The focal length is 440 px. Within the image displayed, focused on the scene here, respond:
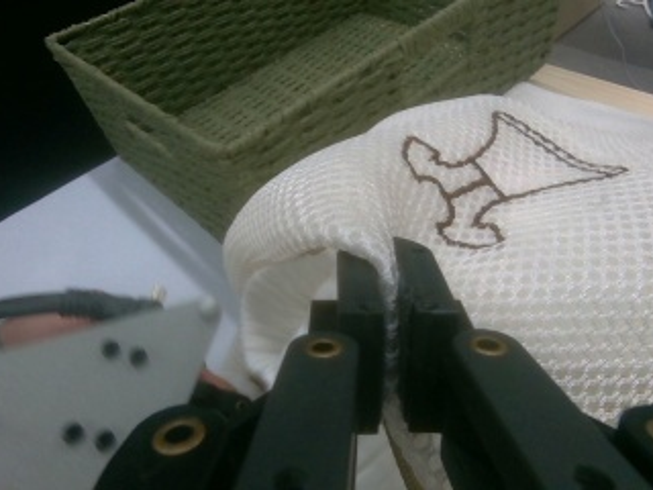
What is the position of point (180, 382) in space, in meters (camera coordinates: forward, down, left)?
(0.119, 0.037, 0.039)

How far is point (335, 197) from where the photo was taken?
4.83 inches

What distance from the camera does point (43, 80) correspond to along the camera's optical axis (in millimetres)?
449

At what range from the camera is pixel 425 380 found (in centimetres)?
8.1

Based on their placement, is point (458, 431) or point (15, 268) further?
point (15, 268)

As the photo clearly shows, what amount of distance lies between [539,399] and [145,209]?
38.1 centimetres

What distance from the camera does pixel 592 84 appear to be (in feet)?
1.350

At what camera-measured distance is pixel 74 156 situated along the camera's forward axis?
0.483 meters

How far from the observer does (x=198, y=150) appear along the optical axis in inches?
9.74

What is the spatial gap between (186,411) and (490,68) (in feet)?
1.284

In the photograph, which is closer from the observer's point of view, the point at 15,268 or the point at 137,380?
the point at 137,380

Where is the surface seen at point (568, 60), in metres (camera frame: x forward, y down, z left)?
(1.499, -0.639, -0.837)

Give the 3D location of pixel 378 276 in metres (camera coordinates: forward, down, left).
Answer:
(0.093, 0.007, -0.011)

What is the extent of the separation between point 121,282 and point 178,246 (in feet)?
0.163

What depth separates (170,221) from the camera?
1.228 feet

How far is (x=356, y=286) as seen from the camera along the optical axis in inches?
3.47

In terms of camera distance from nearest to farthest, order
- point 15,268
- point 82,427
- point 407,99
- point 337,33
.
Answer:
point 82,427
point 407,99
point 15,268
point 337,33

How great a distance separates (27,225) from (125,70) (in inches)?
6.48

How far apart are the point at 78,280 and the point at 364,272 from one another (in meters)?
0.324

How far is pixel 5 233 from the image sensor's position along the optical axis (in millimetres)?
397

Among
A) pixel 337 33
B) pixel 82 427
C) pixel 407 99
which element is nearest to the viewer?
pixel 82 427

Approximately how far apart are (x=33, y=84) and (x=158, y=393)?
45.8 cm

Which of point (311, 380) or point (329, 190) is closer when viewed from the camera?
point (311, 380)
